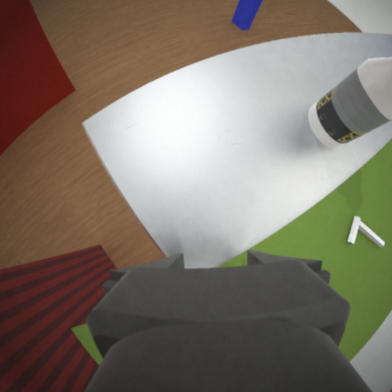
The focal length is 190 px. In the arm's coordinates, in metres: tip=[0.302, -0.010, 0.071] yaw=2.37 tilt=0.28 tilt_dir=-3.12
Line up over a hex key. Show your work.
Hex key: pixel (364, 230)
Going straight down, the gripper lands at: (213, 256)
Gap right in the image ~ 0.165 m
Gap up in the image ~ 0.001 m
Image right, in the arm's axes = (cos(yaw), sin(yaw)) = (cos(2.37), sin(2.37)) = (-0.717, 0.697)
Image up, in the arm's axes = (-sin(yaw), cos(yaw)) = (-0.697, -0.717)
Move = gap right * image right + gap up * image up = 0.165 * (-0.717, 0.697) + 0.001 * (-0.697, -0.717) = (-0.119, 0.114) m
Goal = tip + move = (0.302, -0.010) + (-0.119, 0.114) = (0.183, 0.104) m
Length of the move = sqrt((-0.119)**2 + 0.114**2) = 0.165 m
Lined up to begin with (within 0.02 m)? 0.165 >= 0.02, so no
